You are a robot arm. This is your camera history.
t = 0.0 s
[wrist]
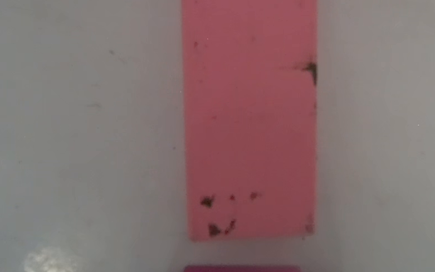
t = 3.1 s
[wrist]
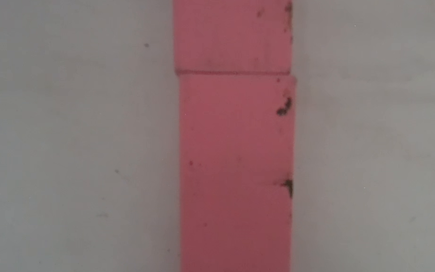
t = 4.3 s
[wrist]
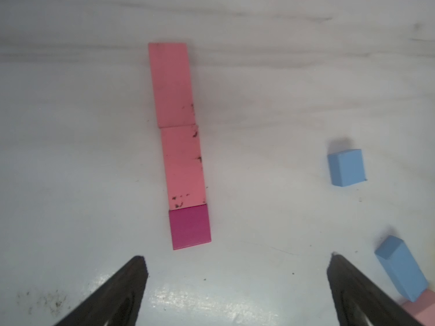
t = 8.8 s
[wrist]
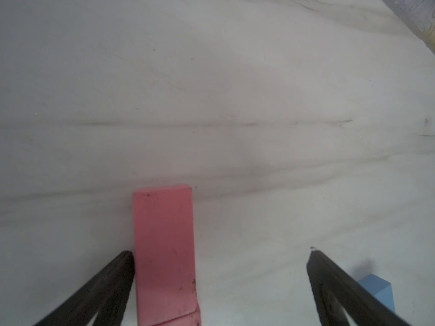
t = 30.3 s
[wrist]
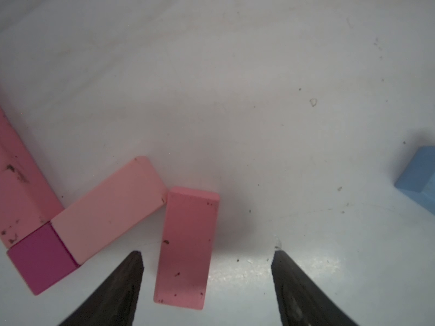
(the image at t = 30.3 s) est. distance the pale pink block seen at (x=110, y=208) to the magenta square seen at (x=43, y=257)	4.7 cm.
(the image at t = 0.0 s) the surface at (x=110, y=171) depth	9.8 cm.
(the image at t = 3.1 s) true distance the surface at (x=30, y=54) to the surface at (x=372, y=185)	10.1 cm.
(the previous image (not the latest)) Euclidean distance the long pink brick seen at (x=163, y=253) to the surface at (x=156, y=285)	1.4 cm.
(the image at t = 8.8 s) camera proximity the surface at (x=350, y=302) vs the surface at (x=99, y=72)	The surface at (x=350, y=302).
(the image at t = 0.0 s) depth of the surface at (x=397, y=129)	9.3 cm.
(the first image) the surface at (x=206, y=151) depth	8.2 cm.
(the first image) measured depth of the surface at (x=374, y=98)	9.2 cm.
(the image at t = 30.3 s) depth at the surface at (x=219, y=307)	12.0 cm.
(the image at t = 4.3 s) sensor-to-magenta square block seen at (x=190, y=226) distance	15.8 cm.
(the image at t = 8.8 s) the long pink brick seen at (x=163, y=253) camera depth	9.1 cm.
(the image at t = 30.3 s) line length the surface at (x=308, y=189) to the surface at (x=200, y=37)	10.7 cm.
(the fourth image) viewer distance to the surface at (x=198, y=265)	11.2 cm.
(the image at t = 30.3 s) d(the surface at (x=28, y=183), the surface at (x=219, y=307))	13.4 cm.
